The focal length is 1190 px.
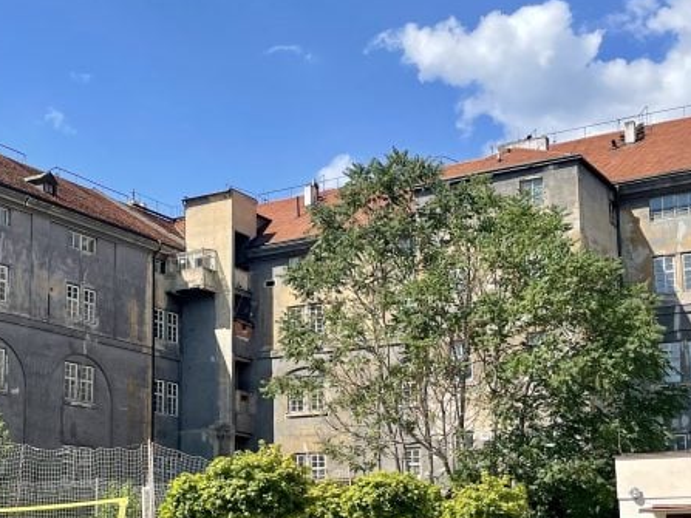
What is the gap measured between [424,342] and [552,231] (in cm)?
540

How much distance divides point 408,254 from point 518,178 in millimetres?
9018

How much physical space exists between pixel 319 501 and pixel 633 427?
15132mm

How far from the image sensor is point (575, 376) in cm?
3630

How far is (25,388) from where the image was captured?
4254 cm

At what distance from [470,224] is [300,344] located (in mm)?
6715

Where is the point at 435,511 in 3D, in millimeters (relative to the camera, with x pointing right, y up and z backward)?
(1986, -5612, -26427)

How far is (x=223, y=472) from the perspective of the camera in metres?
24.9

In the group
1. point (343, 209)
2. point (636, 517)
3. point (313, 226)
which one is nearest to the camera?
point (636, 517)

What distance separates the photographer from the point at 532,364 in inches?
1432

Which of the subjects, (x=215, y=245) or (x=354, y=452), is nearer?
(x=354, y=452)

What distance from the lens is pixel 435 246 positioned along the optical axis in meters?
38.7

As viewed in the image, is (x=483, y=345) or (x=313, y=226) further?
(x=313, y=226)

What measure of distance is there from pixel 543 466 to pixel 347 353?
7233 millimetres

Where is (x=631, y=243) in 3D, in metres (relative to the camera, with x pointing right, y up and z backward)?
(10.88, 0.51, -47.52)

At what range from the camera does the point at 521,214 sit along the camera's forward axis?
38.6m

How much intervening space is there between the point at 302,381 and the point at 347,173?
23.3ft

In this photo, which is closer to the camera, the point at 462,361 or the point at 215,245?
the point at 462,361

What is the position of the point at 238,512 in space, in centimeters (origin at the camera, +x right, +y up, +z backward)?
(-220, -527, -2428)

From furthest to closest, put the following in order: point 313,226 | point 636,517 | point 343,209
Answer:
point 313,226, point 343,209, point 636,517

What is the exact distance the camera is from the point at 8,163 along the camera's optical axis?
4826 centimetres

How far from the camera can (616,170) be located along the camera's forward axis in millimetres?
49357

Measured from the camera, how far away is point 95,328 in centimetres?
4651
